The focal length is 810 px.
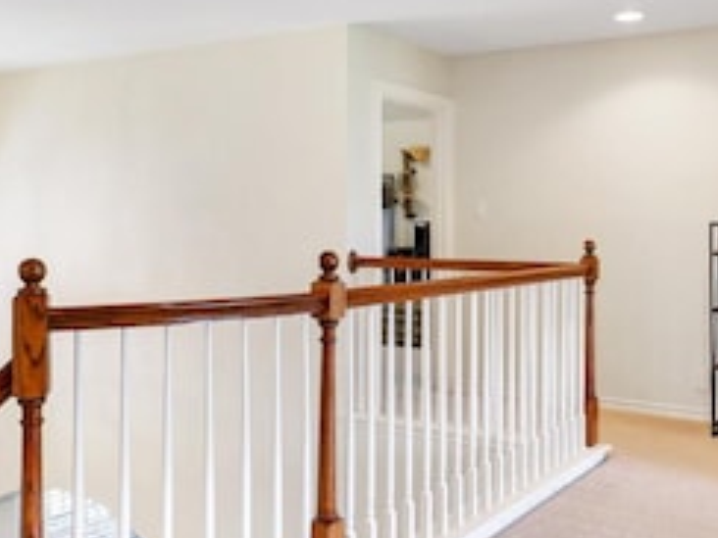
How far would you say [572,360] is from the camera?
13.4ft

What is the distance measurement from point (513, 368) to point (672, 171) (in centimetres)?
220

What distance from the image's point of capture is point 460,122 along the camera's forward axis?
586 cm

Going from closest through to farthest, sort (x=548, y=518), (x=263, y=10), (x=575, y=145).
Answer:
1. (x=548, y=518)
2. (x=263, y=10)
3. (x=575, y=145)

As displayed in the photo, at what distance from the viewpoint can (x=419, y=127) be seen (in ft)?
23.5

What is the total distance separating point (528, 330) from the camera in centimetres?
372

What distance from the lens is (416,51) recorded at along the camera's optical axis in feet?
17.9

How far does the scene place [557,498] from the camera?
3.70 metres

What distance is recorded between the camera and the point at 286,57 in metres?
5.04

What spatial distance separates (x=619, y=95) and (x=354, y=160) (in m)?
1.87

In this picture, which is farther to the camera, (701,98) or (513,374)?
(701,98)

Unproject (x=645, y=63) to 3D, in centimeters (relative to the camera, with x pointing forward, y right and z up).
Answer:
(511, 189, 135)

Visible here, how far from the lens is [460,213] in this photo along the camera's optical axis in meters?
5.89

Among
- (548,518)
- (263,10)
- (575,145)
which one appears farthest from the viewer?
(575,145)

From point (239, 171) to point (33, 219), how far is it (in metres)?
2.10

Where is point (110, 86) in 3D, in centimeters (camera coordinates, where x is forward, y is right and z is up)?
(592, -176, 132)

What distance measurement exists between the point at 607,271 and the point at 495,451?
7.24 feet

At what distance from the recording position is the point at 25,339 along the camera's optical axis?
2.11 meters

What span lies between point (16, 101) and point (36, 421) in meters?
4.99

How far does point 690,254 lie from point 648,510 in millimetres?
2065

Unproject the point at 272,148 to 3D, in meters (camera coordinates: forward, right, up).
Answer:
(5.11, -0.52, 0.77)

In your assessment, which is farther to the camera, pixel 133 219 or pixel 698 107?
pixel 133 219

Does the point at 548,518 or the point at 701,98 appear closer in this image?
the point at 548,518
